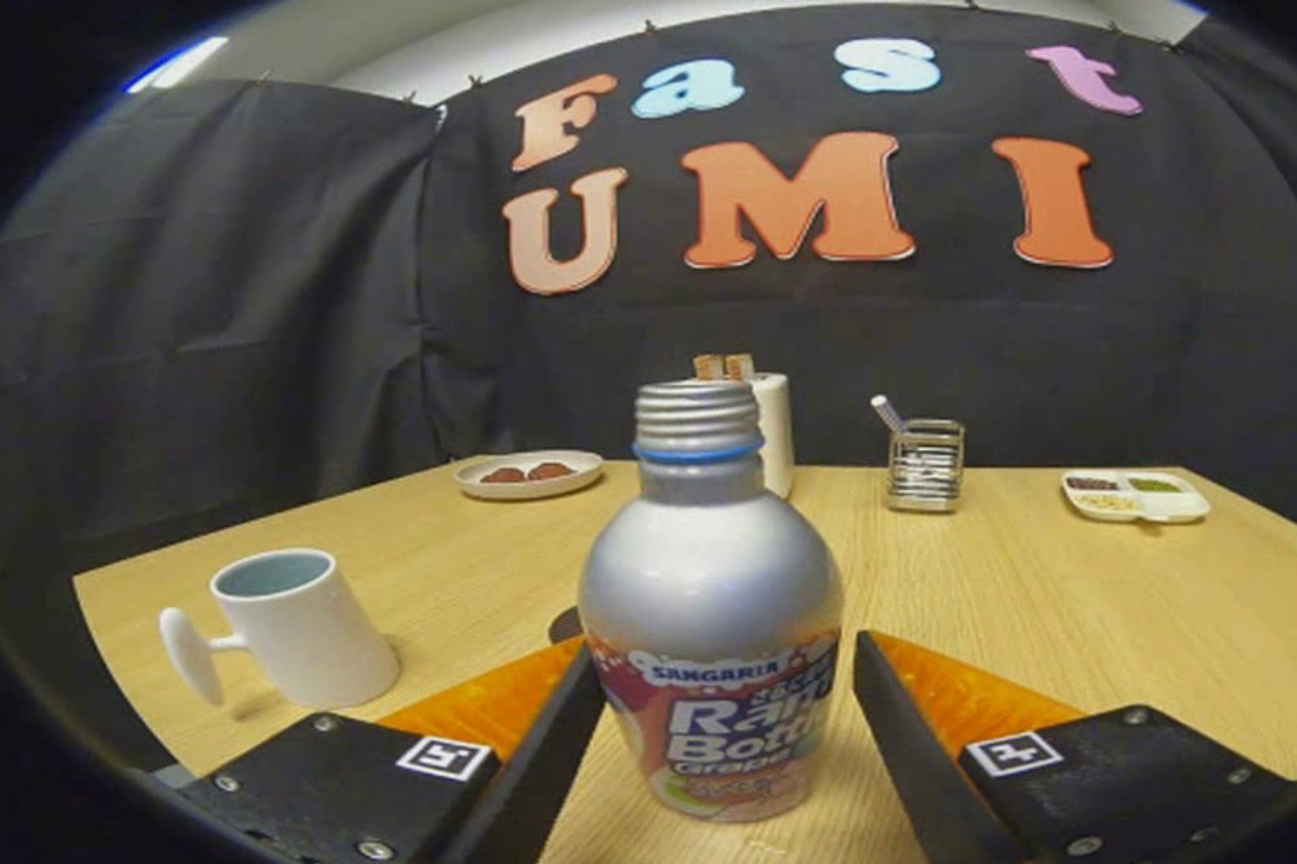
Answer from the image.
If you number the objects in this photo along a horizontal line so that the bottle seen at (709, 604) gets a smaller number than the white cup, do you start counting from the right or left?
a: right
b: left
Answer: a
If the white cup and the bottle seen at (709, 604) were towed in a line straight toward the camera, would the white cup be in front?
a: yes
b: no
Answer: b
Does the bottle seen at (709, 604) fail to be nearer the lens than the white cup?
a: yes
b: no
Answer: b
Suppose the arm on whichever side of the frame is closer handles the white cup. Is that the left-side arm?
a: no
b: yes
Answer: b
